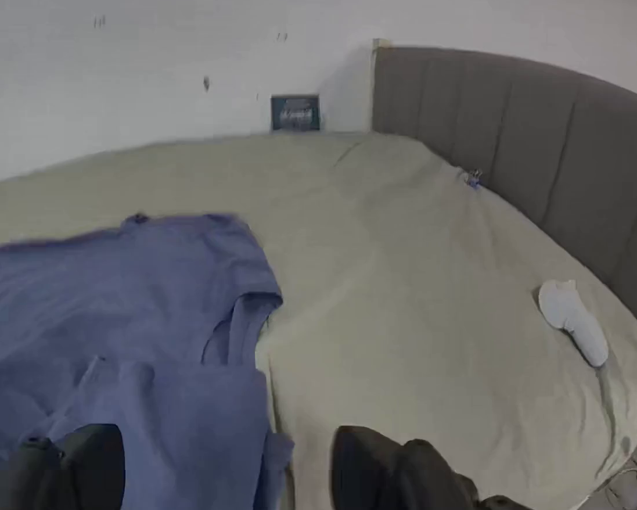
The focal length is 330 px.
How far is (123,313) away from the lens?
0.309 metres

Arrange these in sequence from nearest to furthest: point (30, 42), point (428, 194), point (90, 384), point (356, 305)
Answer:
point (90, 384)
point (356, 305)
point (428, 194)
point (30, 42)

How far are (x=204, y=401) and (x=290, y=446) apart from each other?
7.8 cm

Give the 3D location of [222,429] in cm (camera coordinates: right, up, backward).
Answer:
(-6.6, -12.9, -21.3)

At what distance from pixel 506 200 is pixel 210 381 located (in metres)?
0.622

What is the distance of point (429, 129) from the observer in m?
0.821

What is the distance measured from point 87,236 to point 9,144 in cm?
95.8

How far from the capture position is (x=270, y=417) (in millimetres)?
245

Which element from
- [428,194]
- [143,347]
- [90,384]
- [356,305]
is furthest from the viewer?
[428,194]

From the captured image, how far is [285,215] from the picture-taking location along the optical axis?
0.517 m

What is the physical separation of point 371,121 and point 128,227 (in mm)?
1050

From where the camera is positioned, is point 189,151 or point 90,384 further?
point 189,151

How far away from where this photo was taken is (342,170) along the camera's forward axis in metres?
0.695

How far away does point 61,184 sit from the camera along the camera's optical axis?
2.221ft

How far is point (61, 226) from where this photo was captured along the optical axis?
0.464m

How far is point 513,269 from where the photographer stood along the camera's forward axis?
17.13 inches

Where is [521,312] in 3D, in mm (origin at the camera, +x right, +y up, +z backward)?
(259, -63, -369)

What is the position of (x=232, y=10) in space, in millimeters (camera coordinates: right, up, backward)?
(-226, 827, -893)

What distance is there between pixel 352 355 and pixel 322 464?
0.369 feet

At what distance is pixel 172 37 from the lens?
34.43 inches

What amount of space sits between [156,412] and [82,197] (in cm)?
59.5

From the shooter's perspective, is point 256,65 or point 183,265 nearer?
point 183,265

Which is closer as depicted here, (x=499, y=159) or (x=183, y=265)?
(x=183, y=265)
